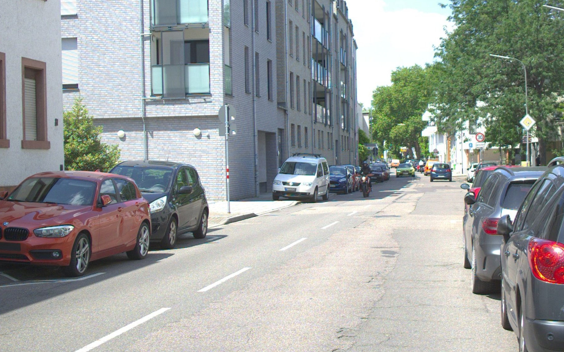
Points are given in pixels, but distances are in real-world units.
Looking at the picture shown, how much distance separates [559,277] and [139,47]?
35834 millimetres

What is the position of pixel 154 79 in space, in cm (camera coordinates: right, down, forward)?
(-491, -369, 4099)

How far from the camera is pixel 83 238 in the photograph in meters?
14.8

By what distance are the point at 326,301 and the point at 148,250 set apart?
23.1 feet

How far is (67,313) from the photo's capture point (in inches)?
415

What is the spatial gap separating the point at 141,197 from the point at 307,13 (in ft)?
151

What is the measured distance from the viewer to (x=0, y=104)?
20.6m

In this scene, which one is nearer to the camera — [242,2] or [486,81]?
[242,2]

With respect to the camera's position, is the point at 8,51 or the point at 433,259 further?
the point at 8,51

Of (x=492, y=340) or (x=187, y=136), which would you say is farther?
(x=187, y=136)

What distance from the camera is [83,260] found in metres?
14.9

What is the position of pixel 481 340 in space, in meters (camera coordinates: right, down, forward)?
(1.63, 1.34, 8.73)

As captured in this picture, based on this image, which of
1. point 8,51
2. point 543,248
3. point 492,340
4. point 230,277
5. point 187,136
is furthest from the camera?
point 187,136

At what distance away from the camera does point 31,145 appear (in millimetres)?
21635

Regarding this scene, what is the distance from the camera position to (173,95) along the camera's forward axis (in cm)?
4079

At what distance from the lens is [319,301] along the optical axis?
1114 cm

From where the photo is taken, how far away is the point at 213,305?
10798 millimetres

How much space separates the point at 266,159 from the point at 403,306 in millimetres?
42695

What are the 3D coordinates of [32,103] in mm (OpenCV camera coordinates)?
(-5100, -1484, 21761)

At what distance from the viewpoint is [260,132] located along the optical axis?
152ft

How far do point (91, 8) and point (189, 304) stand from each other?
32.0 metres

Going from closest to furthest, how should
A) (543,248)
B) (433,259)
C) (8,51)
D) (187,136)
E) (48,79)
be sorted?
(543,248) < (433,259) < (8,51) < (48,79) < (187,136)

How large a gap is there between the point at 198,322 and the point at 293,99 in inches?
1877
